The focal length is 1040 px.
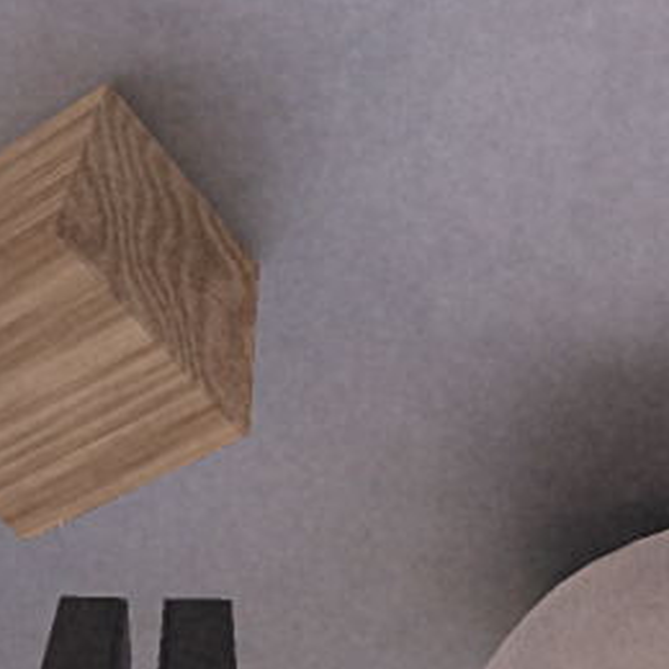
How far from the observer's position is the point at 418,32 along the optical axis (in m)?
0.21

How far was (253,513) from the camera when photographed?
0.29 metres

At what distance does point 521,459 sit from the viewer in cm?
28.2

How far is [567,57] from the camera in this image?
0.693 ft

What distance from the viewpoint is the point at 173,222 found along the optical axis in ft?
0.69

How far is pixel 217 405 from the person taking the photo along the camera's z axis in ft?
0.63

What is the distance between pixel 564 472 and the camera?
28.6cm

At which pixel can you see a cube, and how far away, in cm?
[60, 322], 18.0 cm
